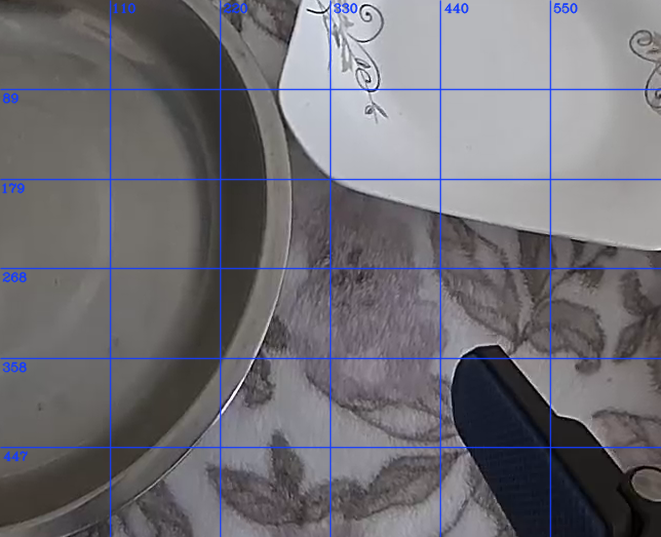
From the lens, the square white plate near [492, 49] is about 10 inches away.
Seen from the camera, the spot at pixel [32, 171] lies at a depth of 8 inches.
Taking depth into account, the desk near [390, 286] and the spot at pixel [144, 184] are 4 inches apart.
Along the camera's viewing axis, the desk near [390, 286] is 8 inches out.
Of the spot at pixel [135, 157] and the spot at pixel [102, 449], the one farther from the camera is the spot at pixel [135, 157].
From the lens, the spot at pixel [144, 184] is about 8 inches away.
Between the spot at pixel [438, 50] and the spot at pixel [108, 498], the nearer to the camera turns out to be the spot at pixel [108, 498].
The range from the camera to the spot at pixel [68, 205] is 8 inches.
